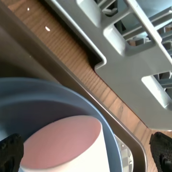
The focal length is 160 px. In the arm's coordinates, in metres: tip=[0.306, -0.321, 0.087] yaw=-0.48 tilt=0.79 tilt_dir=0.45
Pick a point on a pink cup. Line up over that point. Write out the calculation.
Pink cup: at (63, 140)
Going straight down, the gripper lands at: (48, 128)
Error right in the image ≈ 0.006 m
Error up in the image ≈ -0.008 m
Image right, in the arm's axes = (cos(yaw), sin(yaw)) = (cos(-0.48), sin(-0.48)) = (0.887, -0.462)
Image up, in the arm's axes = (-sin(yaw), cos(yaw)) = (0.462, 0.887)
Move = error right * image right + error up * image up = 0.006 * (0.887, -0.462) + (-0.008) * (0.462, 0.887) = (0.002, -0.010) m
Target = tip + move = (0.306, -0.321) + (0.002, -0.010) = (0.308, -0.331) m
Length of the move = sqrt(0.002^2 + (-0.010)^2) = 0.010 m
Lined up before moving (within 0.02 m)? 0.010 < 0.02, so yes
